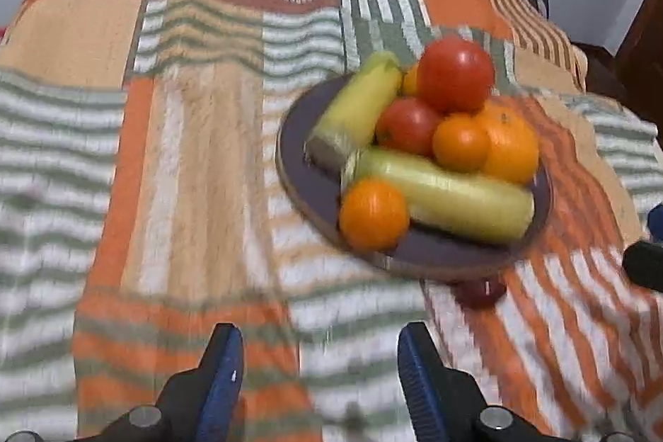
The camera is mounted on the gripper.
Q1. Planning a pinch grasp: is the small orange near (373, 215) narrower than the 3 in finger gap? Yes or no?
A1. Yes.

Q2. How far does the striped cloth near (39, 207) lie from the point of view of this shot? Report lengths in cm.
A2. 22.5

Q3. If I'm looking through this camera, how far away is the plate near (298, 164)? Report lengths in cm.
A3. 26.8

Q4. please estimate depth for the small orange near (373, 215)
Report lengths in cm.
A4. 21.9

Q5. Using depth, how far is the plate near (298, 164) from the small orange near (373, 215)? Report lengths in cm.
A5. 7.2

